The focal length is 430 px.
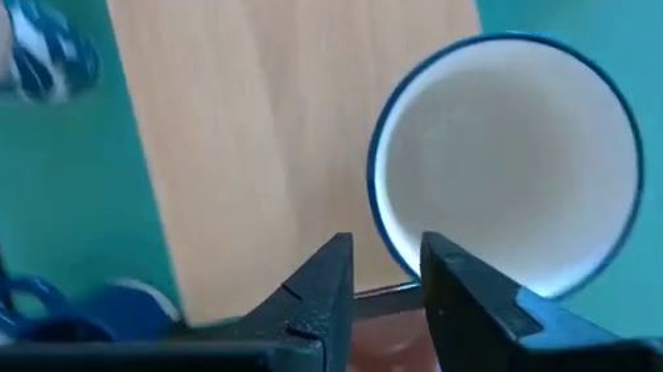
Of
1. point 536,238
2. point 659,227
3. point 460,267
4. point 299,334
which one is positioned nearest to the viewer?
point 299,334

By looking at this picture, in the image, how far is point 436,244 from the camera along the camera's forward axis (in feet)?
0.316

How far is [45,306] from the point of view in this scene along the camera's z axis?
388 mm

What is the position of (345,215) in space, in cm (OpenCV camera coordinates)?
(0.8, 1.6, 23.6)

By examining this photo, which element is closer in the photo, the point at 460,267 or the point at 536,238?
the point at 460,267

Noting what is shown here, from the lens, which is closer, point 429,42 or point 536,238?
point 536,238

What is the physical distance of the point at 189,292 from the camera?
0.250 meters

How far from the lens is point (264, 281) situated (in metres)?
0.245

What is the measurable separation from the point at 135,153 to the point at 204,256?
19.8 cm

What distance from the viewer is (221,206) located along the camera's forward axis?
0.242 meters

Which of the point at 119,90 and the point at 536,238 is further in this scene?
the point at 119,90

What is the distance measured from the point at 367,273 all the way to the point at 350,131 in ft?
0.261

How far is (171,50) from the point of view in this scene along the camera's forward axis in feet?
0.783

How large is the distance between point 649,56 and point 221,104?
356 mm

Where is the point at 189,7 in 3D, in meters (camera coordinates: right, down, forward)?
(-0.077, -0.097, 0.237)

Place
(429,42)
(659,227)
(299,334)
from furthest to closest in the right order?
(659,227), (429,42), (299,334)

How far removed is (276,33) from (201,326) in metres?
0.171

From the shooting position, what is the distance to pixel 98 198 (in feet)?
1.333

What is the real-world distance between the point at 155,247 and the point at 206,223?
0.617 feet

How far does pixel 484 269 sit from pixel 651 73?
0.380 metres

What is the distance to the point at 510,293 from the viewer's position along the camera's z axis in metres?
0.072

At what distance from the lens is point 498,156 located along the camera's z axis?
6.32 inches

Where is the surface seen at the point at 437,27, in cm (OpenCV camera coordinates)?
(5.7, -8.4, 22.4)
